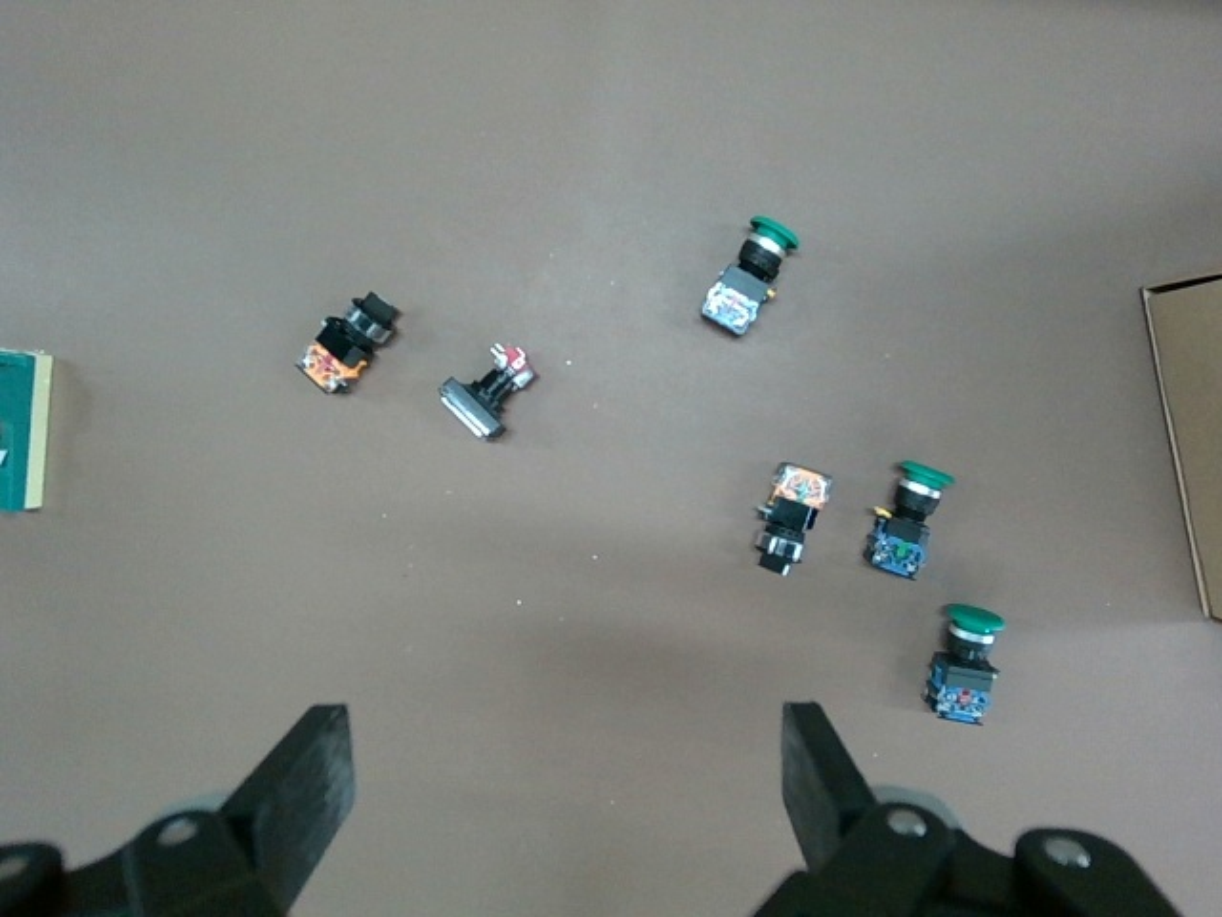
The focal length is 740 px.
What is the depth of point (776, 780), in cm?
55.2
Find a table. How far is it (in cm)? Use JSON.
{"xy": [566, 774], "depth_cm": 56.3}
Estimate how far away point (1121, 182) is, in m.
0.507
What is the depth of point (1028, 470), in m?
0.524
